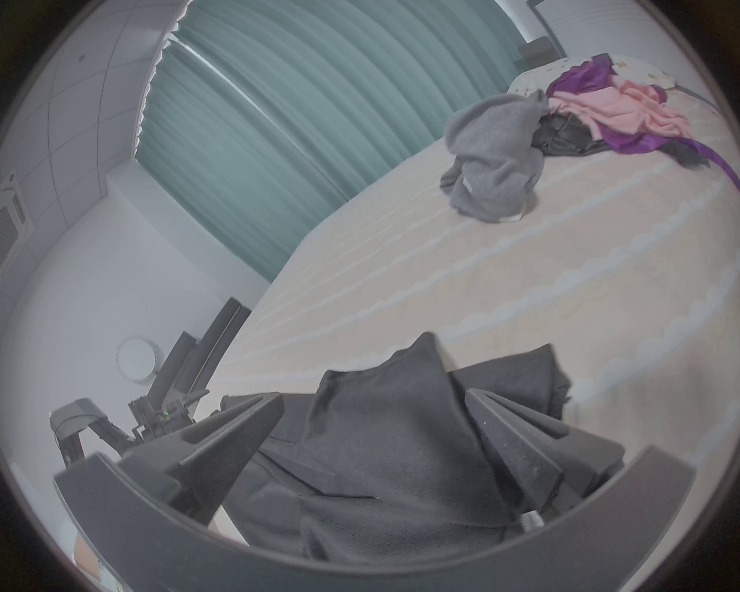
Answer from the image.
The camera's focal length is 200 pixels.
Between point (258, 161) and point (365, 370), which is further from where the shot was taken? point (258, 161)
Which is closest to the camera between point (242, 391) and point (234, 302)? point (242, 391)
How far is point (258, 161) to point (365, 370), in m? 1.914m
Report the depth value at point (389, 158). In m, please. 1.196m
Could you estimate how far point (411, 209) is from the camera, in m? 0.398m
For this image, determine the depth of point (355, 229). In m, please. 0.590m
